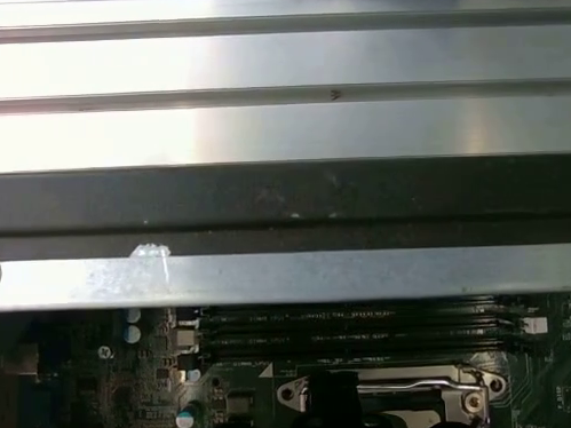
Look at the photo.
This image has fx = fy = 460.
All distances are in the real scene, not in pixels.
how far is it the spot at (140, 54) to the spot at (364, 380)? 8.0 inches
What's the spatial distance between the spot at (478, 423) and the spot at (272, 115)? 7.0 inches
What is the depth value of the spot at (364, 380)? 7.9 inches
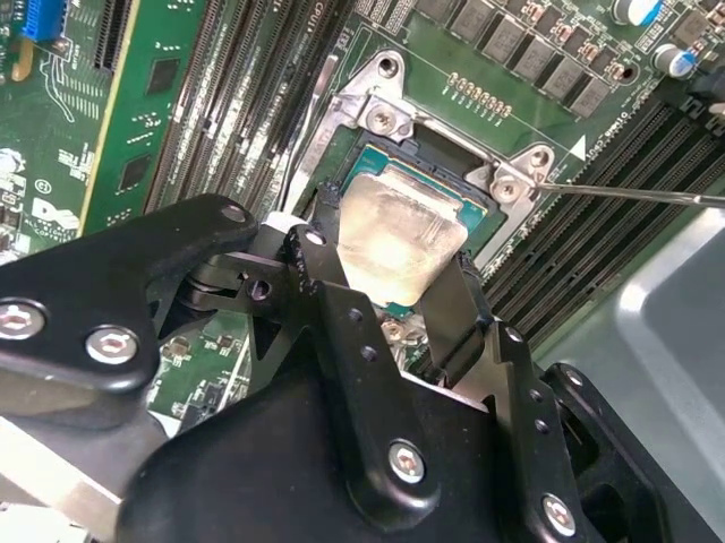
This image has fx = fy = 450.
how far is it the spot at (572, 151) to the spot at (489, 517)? 4.5 inches
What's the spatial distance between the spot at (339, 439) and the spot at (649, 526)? 2.4 inches
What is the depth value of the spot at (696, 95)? 4.7 inches
